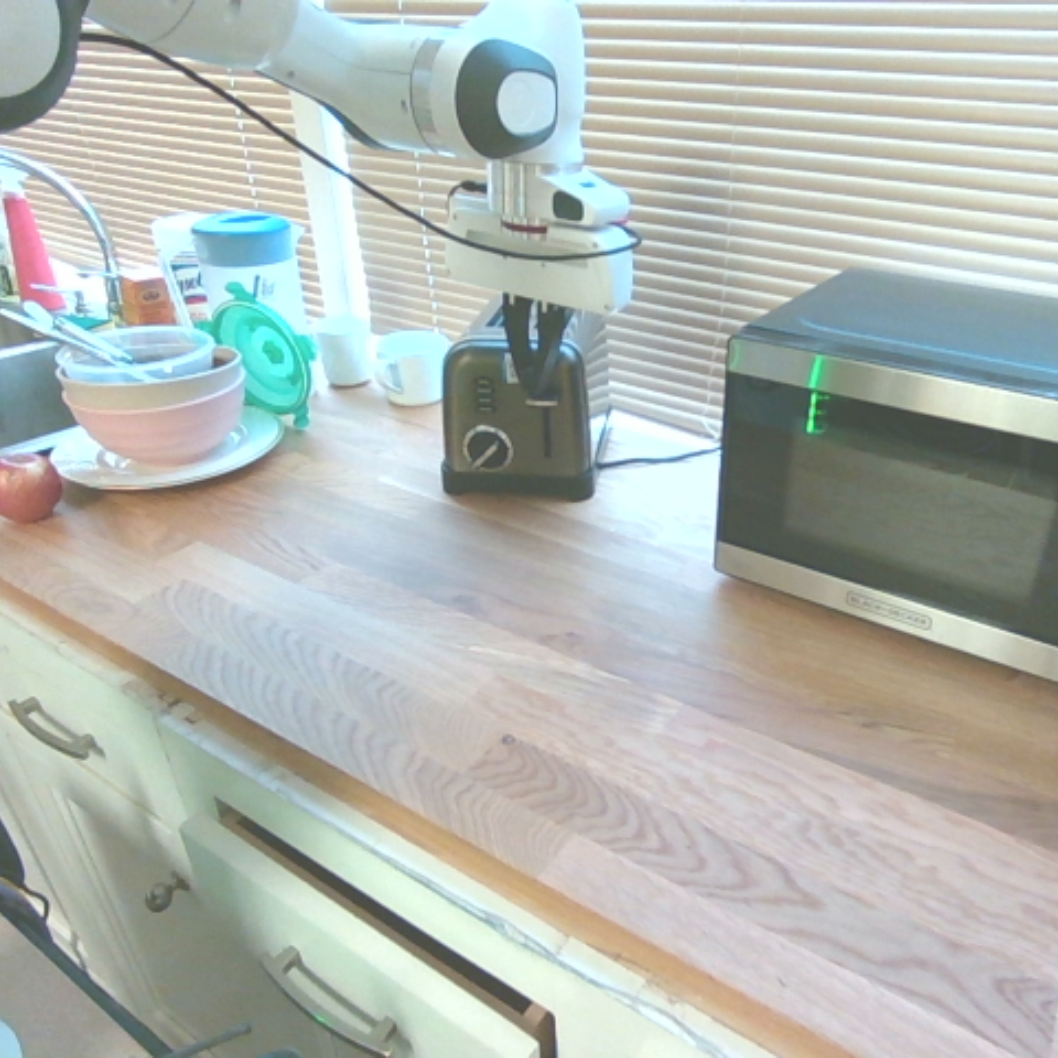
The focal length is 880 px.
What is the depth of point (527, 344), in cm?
87.5
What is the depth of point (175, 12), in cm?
46.1
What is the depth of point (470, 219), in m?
0.829
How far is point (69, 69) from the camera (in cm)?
37.5
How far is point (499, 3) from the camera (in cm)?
67.8
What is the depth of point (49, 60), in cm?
36.2
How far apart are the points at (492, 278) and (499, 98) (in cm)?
21.0
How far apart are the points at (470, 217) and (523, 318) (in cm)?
10.4
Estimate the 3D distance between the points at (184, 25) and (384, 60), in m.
0.230
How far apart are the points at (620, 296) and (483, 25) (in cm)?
23.4
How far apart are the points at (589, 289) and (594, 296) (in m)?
0.007
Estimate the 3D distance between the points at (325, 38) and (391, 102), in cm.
6.0
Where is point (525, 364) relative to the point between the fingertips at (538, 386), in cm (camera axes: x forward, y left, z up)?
-1.1, 1.2, 2.0
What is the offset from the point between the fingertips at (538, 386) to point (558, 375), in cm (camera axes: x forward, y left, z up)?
-1.3, -2.1, 0.9
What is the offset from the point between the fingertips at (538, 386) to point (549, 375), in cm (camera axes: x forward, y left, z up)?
-2.7, -1.4, 0.6
